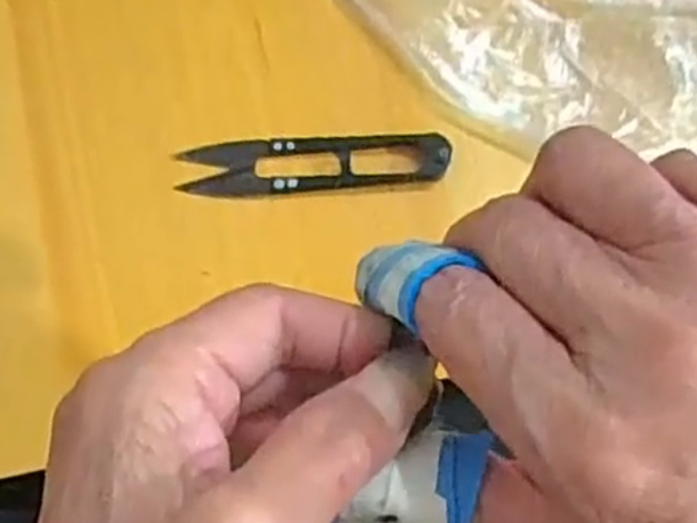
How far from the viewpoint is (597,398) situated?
16.0 centimetres

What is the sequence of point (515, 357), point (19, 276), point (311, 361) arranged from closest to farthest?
point (515, 357), point (311, 361), point (19, 276)

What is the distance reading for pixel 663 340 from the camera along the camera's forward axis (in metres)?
0.159

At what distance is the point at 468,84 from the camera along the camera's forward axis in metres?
0.352

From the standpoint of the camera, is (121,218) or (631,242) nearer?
(631,242)

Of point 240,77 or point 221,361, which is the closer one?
point 221,361

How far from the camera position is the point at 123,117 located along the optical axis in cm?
34.3

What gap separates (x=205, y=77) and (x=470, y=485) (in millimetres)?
213

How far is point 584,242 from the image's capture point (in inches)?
7.07

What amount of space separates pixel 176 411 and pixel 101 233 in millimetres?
178

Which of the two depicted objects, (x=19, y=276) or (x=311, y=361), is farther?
(x=19, y=276)

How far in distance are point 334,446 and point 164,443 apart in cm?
3.3

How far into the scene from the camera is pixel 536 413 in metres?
0.165

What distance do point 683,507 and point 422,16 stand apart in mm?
238

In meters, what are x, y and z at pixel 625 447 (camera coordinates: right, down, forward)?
(0.048, 0.032, 0.157)

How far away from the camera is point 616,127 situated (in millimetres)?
350

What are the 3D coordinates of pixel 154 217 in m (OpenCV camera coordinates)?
(-0.073, -0.017, 0.334)

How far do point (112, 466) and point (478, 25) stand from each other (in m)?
0.245

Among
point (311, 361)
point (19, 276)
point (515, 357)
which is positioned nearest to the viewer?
point (515, 357)

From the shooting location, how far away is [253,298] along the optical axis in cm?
19.9

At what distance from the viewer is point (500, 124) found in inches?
13.81

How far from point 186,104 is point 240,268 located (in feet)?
0.228

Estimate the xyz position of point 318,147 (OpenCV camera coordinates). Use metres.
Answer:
(-0.012, -0.045, 0.346)
